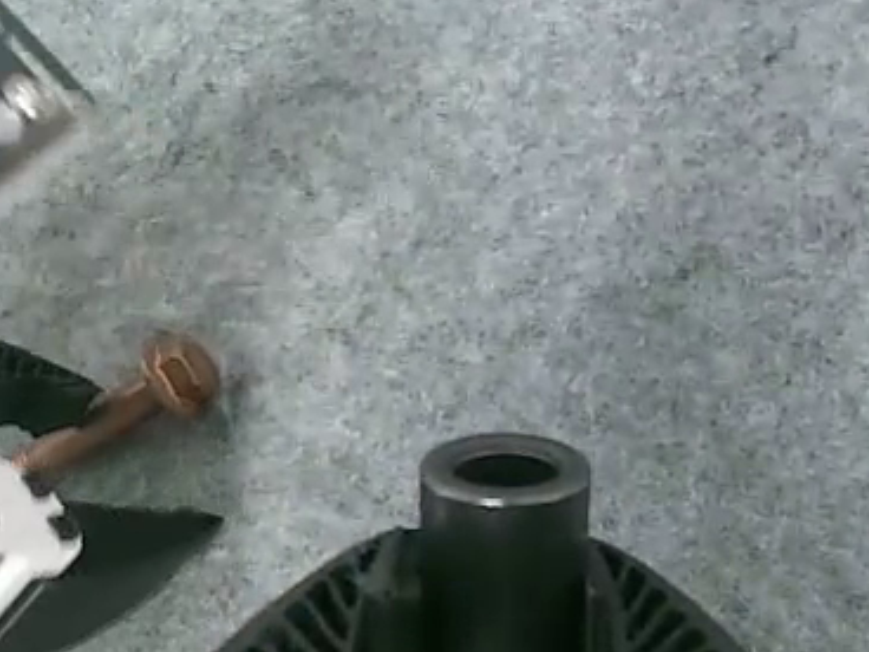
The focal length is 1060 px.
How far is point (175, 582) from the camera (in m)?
0.25
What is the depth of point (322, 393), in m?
0.25
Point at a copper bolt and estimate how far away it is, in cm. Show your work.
Location: (175, 381)
Edge pixels: (67, 471), (206, 350)
Apparent size = √((206 − 67)² + (471 − 350)²) = 184 px
True size ≈ 4.5 cm
Distance = focal length × true size / apparent size = 1060 × 4.5 / 184 = 25.9 cm
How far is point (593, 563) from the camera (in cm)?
12.8
